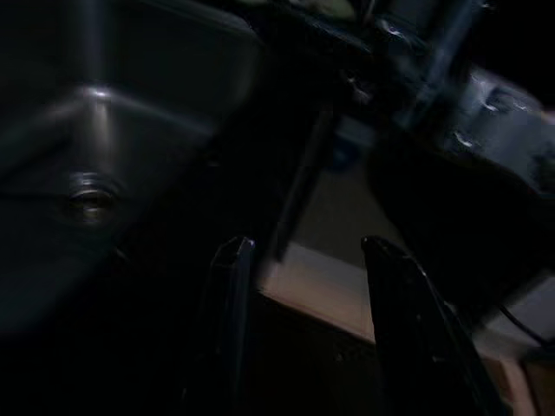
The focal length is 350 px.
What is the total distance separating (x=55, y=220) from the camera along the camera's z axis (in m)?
0.443

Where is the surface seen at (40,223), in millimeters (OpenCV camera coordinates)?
(-293, 22, 434)

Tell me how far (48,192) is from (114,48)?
25.8cm

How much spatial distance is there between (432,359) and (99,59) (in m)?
0.656

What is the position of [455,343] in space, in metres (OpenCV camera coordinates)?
(0.033, 0.026, 0.065)

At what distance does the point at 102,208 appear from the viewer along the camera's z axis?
47.9 centimetres

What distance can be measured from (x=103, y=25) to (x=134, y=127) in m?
0.158

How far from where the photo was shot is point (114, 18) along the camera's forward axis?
0.543 meters

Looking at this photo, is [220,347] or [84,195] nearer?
[220,347]

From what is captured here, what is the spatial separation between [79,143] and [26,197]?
127 millimetres

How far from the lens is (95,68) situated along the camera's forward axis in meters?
0.581

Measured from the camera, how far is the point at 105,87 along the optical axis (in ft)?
1.962

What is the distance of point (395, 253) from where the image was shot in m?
0.092

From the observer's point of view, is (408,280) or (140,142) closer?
(408,280)

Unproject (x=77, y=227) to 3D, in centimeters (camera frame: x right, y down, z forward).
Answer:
(-25.4, 2.8, 44.6)

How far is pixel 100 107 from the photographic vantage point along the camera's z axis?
59.5 cm

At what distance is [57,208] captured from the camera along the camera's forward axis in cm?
45.7

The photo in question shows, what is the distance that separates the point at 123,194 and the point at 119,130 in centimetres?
14.1

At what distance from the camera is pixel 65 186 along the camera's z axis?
0.484 m

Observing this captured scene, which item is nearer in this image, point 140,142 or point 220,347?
point 220,347

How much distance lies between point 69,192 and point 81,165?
56mm
